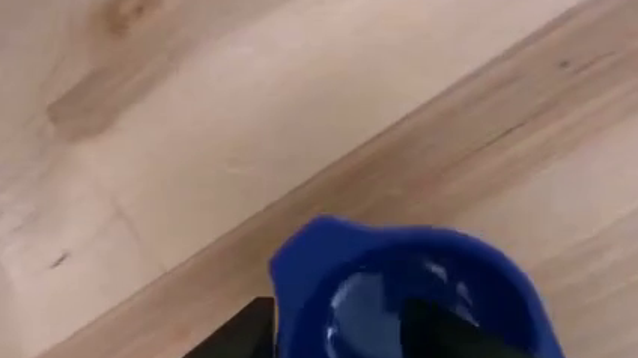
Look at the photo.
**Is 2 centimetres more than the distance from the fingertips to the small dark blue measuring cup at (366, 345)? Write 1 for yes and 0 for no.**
1

